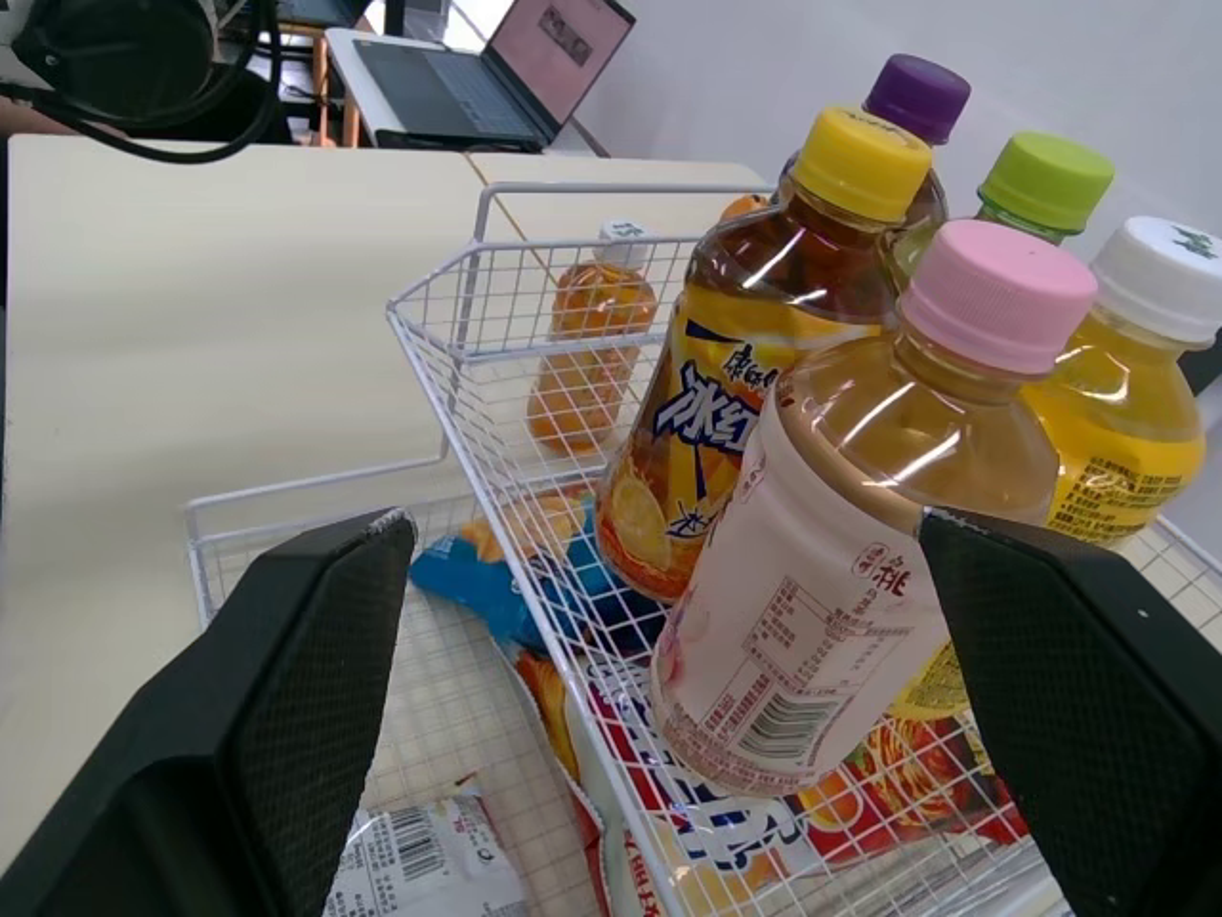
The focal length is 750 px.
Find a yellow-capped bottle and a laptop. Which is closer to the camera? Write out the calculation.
Yellow-capped bottle: pixel (787, 281), depth ≈ 18.3 cm
Laptop: pixel (506, 96), depth ≈ 122.6 cm
Compare the depths: 18.3 < 122.6
Answer: yellow-capped bottle
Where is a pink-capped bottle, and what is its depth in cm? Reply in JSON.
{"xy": [804, 621], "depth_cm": 15.9}
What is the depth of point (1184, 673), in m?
0.062
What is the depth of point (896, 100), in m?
0.235
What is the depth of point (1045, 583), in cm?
7.5
